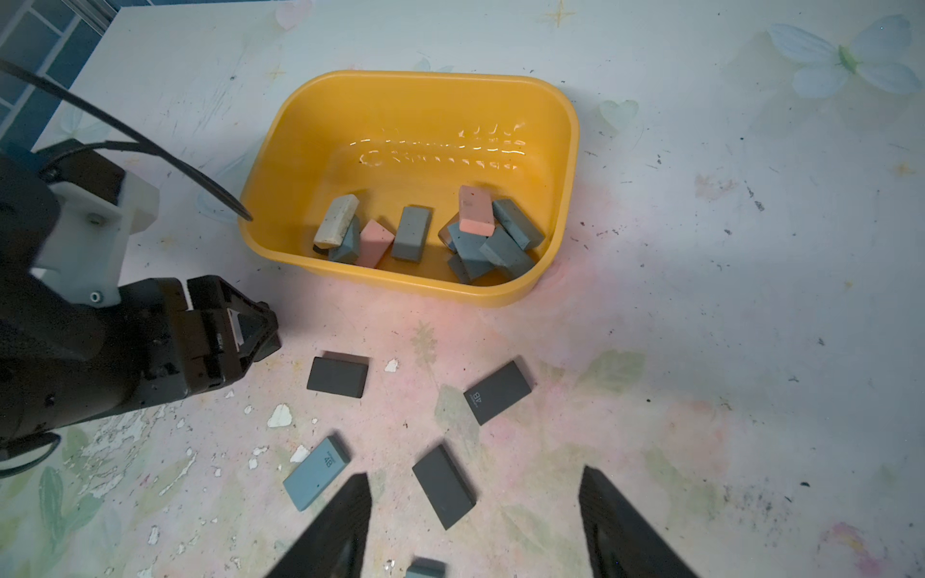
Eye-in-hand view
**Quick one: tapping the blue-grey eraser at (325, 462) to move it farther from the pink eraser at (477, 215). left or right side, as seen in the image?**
right

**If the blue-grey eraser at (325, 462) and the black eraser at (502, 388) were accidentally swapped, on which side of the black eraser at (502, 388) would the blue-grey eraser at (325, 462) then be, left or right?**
right

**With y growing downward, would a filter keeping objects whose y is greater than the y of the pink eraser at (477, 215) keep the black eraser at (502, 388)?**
yes

